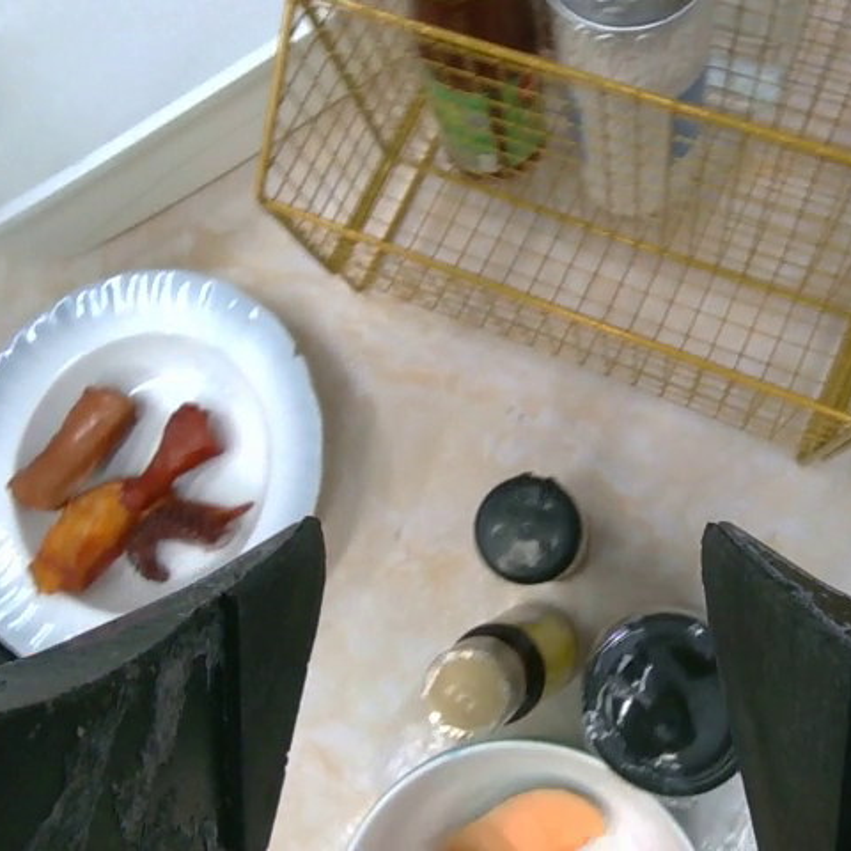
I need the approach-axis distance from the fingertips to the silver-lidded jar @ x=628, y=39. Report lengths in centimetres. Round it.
Still 18 centimetres.
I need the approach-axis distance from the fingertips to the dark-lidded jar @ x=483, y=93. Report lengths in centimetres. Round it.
Still 22 centimetres.
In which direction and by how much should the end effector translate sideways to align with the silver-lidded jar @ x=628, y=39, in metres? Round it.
0.04 metres right, more or less.
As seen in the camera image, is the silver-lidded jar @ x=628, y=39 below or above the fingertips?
In the camera image, the silver-lidded jar @ x=628, y=39 is above the fingertips.
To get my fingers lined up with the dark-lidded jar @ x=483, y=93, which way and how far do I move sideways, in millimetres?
Something like 15 millimetres left.
